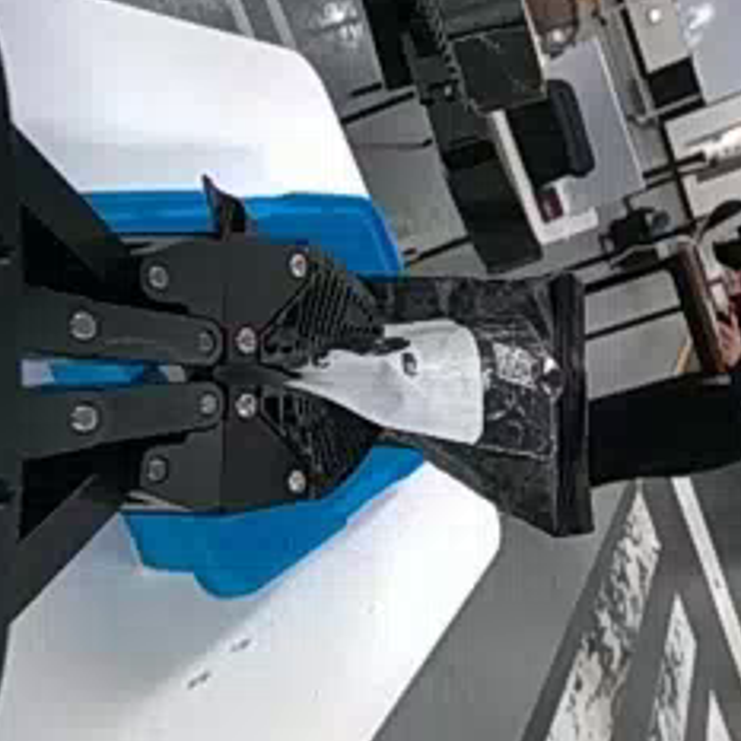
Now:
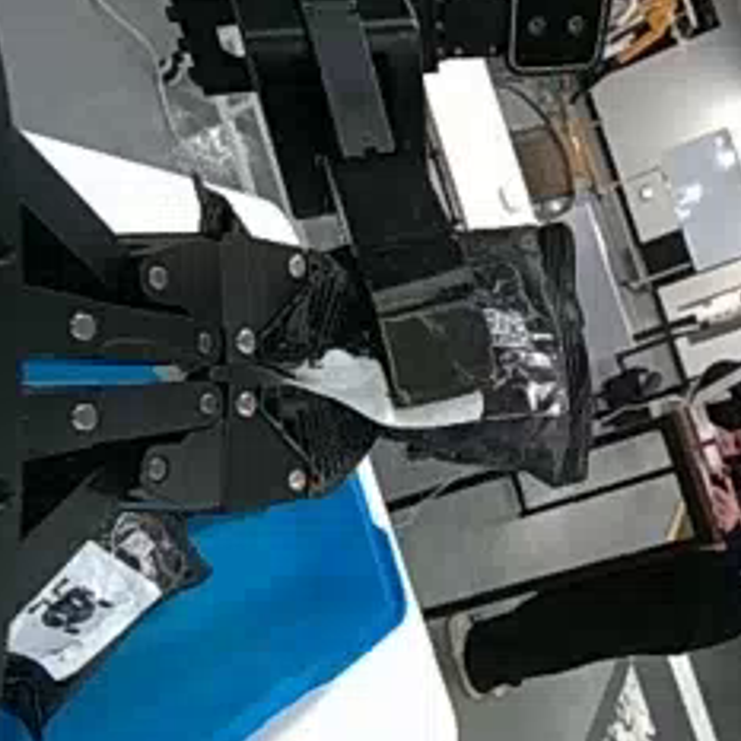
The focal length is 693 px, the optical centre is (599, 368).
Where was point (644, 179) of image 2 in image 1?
[650, 0]
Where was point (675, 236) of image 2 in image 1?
[684, 65]
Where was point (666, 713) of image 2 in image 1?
[670, 530]
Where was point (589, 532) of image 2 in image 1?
[599, 370]
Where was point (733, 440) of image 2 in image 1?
[739, 279]
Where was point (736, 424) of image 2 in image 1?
out of view
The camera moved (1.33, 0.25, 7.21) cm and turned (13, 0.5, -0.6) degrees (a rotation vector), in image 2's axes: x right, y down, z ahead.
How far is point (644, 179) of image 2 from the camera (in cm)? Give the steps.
In image 1: (650, 0)
Lens distortion: small
With the camera's turn undone = (650, 0) rotated by (-13, -0.5, 0.6) degrees = (643, 183)
Parallax in y = 183 − 179 = 4 px, too small to triangulate
Depth ≈ 683.6 cm
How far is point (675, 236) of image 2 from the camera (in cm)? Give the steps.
In image 1: (684, 65)
Lens distortion: small
With the camera's turn undone = (684, 65) rotated by (-13, -0.5, 0.6) degrees = (674, 239)
Parallax in y = 239 − 236 = 3 px, too small to triangulate
Depth ≈ 688.6 cm
